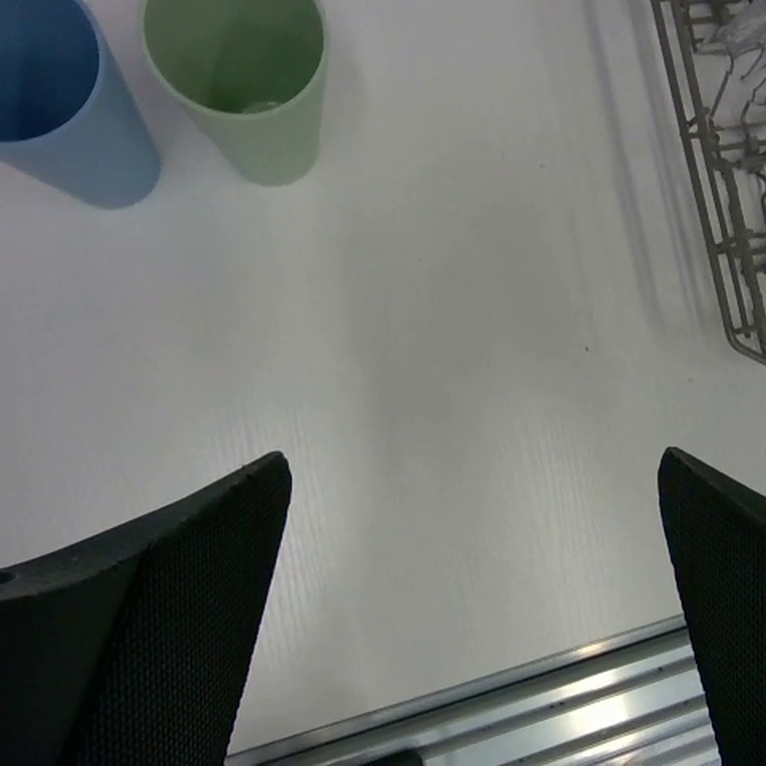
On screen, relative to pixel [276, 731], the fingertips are higher.
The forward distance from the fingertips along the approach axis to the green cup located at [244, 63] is 310 mm.
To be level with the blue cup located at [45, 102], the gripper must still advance 279 mm.
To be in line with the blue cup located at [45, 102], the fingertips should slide 250 mm to the left.
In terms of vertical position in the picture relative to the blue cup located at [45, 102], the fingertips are further down.
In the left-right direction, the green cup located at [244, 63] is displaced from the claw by 137 mm to the left.
